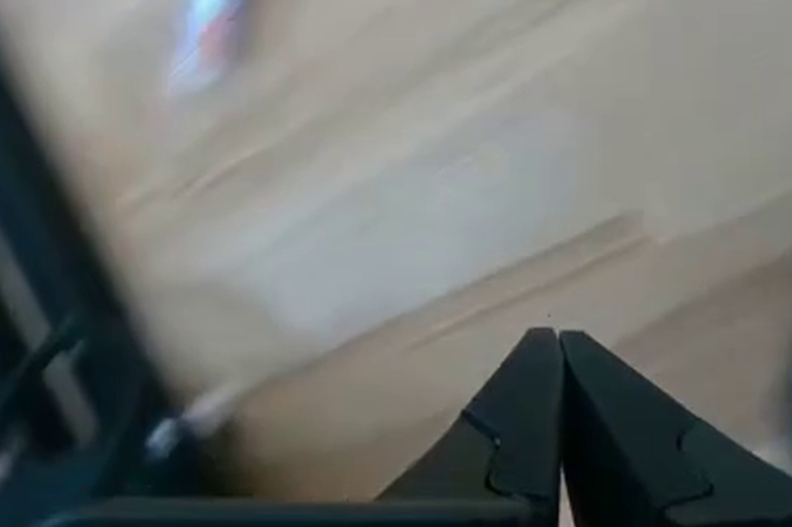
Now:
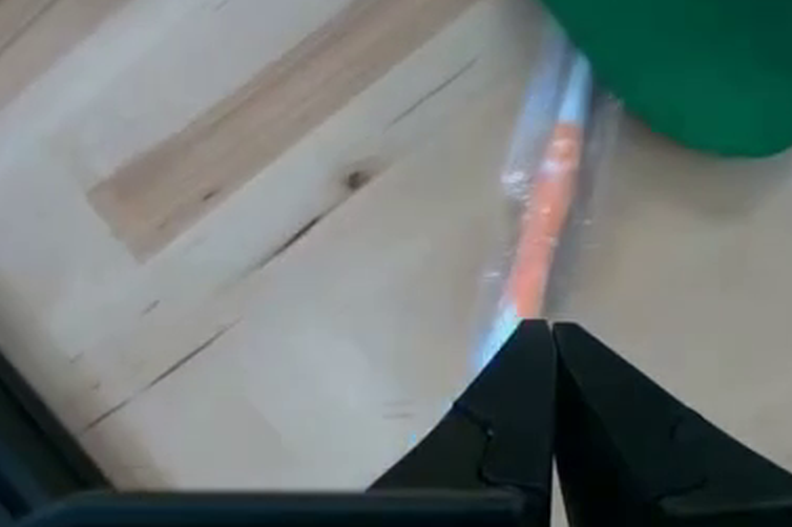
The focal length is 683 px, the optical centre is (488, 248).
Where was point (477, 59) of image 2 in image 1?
out of view
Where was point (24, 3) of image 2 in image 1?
out of view
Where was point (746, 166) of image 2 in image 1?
out of view
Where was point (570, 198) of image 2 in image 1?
out of view
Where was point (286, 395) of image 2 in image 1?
out of view
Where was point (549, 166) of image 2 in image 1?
out of view
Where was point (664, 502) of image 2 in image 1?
on the gripper
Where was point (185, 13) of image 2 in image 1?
out of view
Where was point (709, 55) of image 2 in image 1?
out of view
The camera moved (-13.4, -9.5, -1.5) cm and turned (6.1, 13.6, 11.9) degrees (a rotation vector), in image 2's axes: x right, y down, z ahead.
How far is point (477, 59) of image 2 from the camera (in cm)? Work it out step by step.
Same point in image 1: out of view, so can't triangulate
Depth by eye ≈ 17.8 cm
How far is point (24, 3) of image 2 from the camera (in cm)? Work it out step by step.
Same point in image 1: out of view, so can't triangulate
Depth by eye ≈ 18.3 cm
